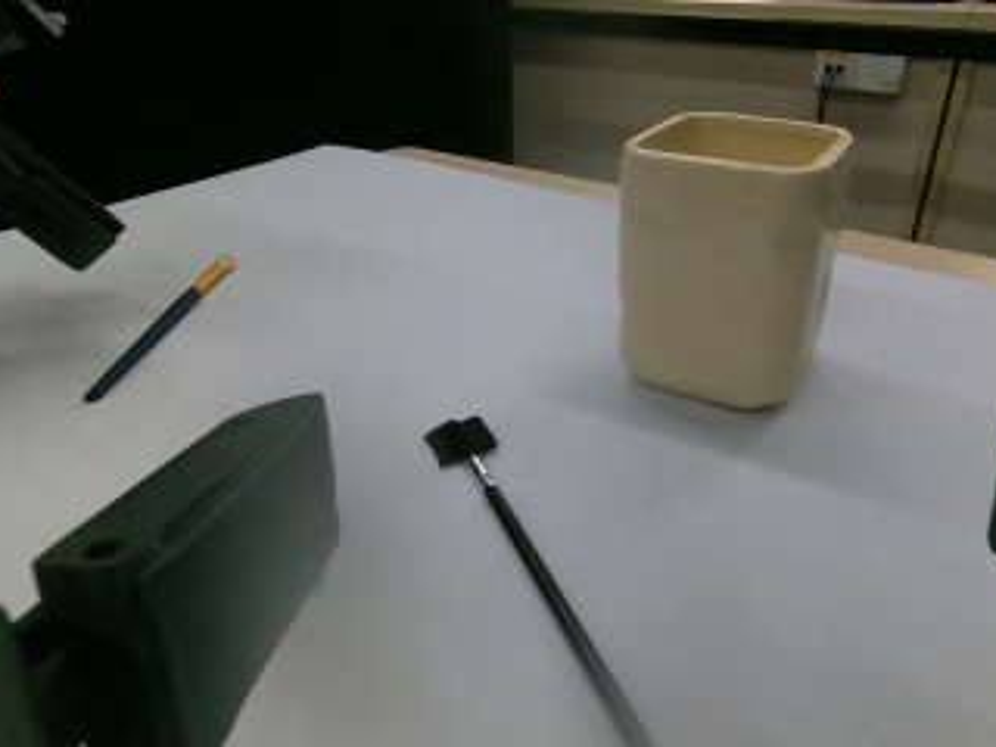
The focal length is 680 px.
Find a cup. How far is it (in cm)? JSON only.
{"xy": [736, 256], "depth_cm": 25.7}
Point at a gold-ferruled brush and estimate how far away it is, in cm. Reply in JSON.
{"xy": [150, 331], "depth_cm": 36.1}
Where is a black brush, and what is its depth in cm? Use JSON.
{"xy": [543, 574], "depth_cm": 22.2}
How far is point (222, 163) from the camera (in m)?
0.994
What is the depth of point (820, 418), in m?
0.297
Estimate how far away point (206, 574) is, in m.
0.062
